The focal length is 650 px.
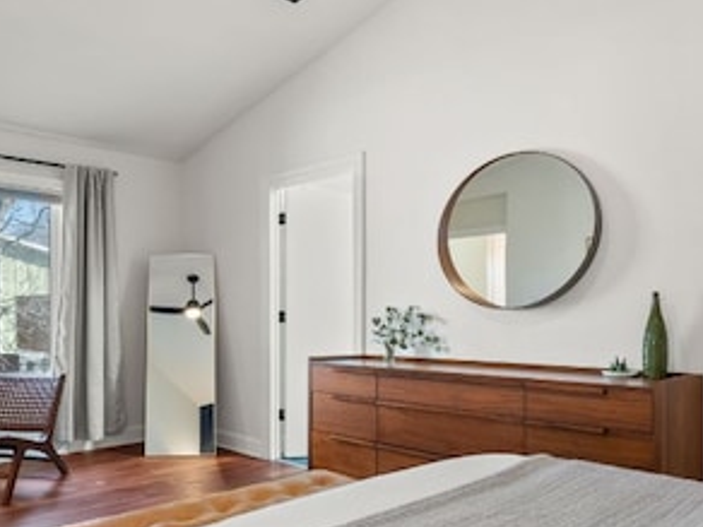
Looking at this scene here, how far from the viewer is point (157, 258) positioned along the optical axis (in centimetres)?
483

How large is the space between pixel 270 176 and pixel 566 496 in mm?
3378

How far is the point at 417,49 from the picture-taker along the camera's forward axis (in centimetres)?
399

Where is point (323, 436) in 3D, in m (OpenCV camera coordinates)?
(-0.17, 0.95, 3.52)

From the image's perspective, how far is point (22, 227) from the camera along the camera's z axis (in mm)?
4330

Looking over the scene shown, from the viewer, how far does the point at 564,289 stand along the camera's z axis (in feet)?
11.2

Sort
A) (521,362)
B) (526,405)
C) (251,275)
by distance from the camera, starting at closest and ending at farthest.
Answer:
(526,405) → (521,362) → (251,275)

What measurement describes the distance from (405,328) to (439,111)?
122 centimetres

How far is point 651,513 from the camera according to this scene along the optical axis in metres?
1.54

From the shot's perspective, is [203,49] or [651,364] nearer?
[651,364]

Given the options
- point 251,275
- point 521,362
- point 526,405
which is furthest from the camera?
point 251,275

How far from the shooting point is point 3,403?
3.65 m

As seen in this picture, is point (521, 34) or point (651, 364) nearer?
point (651, 364)

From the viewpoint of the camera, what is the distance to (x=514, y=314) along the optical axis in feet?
11.7

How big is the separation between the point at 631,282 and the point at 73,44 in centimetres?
313

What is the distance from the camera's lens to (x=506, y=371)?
346 cm

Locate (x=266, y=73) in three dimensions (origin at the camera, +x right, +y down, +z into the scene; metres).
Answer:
(-0.61, -1.26, 4.41)

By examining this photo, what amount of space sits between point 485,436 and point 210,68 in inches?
110

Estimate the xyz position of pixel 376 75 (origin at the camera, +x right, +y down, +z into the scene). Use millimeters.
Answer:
(97, -1113, 4136)

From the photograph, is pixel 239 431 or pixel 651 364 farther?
pixel 239 431

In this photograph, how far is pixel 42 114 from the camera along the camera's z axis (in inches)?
160

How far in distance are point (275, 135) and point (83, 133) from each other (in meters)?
1.39

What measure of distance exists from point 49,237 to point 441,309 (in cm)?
285
